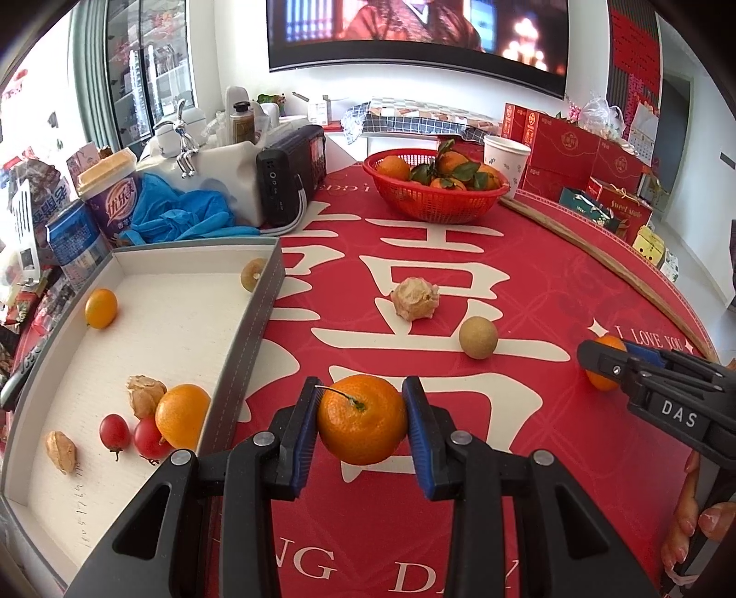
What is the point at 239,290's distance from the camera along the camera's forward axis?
0.693 ft

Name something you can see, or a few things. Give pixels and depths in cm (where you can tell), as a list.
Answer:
- kumquat (101,308)
- stemmed mandarin (363,421): 9.1 cm
- husked physalis (414,299): 17.7 cm
- white tray (258,303): 16.9 cm
- longan (478,336): 15.6 cm
- black radio (289,180): 24.1 cm

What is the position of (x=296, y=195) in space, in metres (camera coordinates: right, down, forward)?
(-0.064, -0.118, 0.256)

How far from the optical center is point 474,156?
1.08 m

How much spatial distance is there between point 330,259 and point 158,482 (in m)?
0.21

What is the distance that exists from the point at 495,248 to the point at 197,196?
312 mm

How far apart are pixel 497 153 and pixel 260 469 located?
0.41 metres

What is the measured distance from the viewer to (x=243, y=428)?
14.0 cm

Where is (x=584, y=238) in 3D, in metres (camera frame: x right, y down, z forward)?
(0.308, -0.104, 0.290)

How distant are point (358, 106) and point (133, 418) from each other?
172.7 cm

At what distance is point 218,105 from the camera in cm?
138.8

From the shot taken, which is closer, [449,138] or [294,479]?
[294,479]

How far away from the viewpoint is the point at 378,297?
0.21m

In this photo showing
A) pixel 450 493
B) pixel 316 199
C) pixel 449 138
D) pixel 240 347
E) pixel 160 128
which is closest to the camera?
pixel 450 493

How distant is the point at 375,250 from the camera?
0.825 feet

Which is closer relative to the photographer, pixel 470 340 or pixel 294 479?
pixel 294 479

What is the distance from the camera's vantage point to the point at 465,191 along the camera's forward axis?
9.10 inches

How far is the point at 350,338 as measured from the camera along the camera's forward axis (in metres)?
0.18
